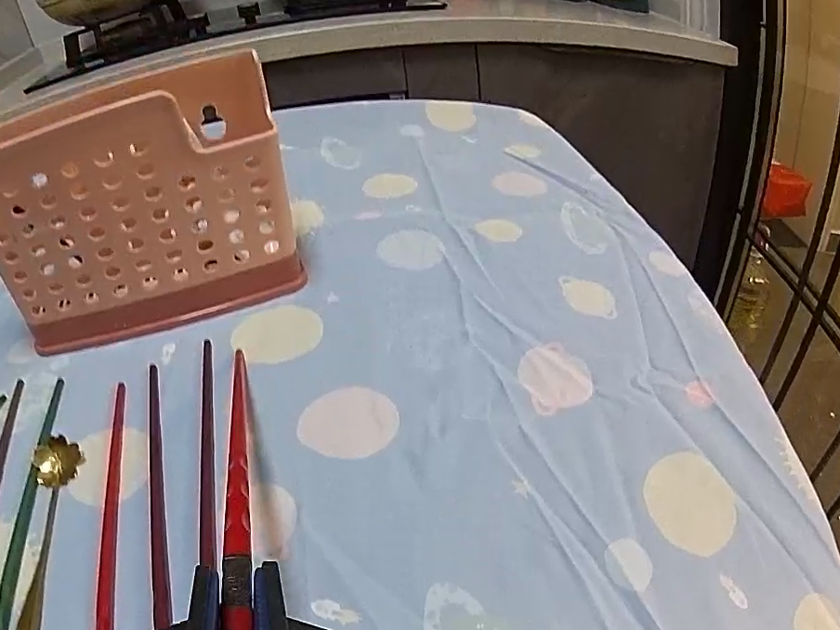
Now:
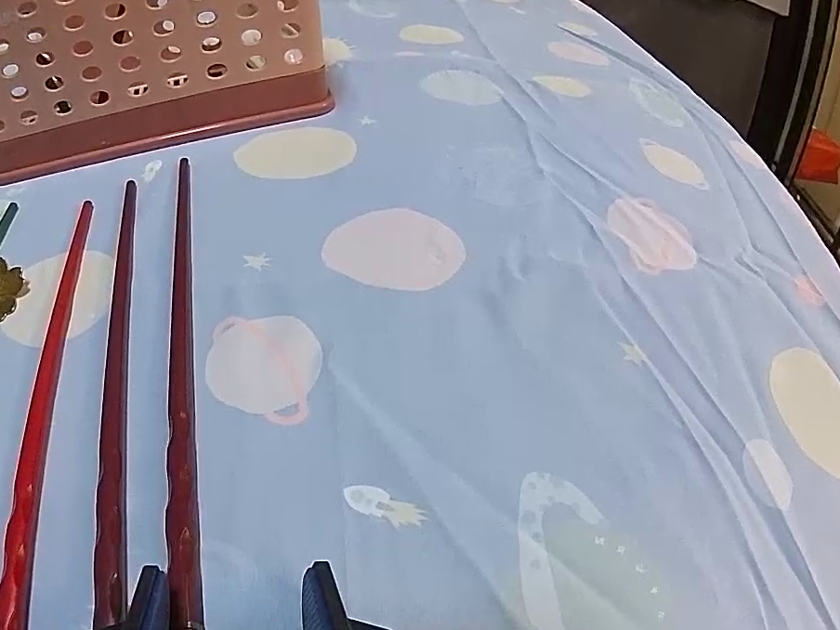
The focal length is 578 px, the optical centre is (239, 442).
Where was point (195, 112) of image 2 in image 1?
[197, 298]
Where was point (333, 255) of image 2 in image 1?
[304, 431]
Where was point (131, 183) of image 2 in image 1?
[153, 367]
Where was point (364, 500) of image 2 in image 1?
[324, 609]
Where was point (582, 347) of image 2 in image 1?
[480, 488]
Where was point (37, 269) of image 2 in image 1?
[89, 441]
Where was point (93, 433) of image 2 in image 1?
[146, 571]
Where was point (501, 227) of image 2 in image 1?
[429, 393]
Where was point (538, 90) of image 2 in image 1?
[476, 240]
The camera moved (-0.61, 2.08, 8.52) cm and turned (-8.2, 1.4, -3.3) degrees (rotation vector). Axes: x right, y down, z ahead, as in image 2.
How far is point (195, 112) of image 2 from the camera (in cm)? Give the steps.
Match in image 1: (197, 298)
Lens distortion: too large to triangulate
Estimated depth ≈ 24.6 cm
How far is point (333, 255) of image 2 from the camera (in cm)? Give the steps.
Match in image 1: (304, 431)
Lens distortion: too large to triangulate
Estimated depth ≈ 18.9 cm
